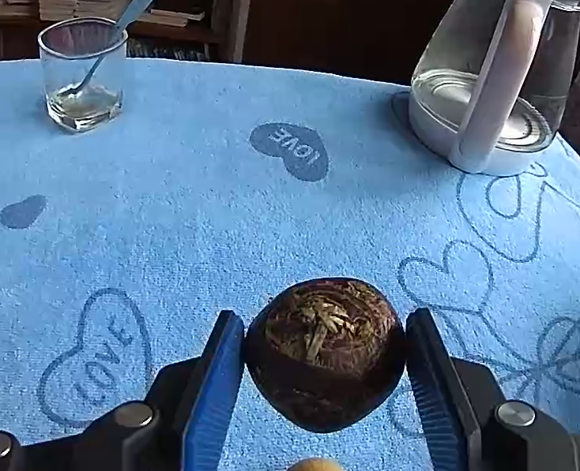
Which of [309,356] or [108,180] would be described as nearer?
[309,356]

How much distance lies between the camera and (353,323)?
0.12 metres

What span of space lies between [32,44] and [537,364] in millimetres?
2113

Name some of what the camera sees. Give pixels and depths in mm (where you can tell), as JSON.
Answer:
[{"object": "glass kettle", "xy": [496, 65]}, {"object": "spoon", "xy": [136, 9], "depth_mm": 301}, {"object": "dark brown round fruit", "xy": [326, 349], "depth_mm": 112}]

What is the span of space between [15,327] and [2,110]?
234 millimetres

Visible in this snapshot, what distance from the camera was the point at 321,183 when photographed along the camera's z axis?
362 mm

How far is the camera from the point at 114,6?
1.65 meters

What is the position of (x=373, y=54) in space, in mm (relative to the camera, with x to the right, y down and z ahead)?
(346, -763, 1924)

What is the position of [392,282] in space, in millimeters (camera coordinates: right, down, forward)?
(63, 30, 298)

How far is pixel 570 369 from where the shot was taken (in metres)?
0.26

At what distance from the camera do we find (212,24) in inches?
68.29

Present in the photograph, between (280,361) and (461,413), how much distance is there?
4.8 cm

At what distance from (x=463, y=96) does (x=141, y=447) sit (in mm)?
462

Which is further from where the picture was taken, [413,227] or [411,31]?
[411,31]

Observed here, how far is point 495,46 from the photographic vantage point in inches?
12.09

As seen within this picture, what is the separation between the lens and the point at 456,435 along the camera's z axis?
0.247 feet

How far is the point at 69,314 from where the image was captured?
0.790 feet

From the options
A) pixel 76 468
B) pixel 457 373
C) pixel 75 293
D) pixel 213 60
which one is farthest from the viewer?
pixel 213 60
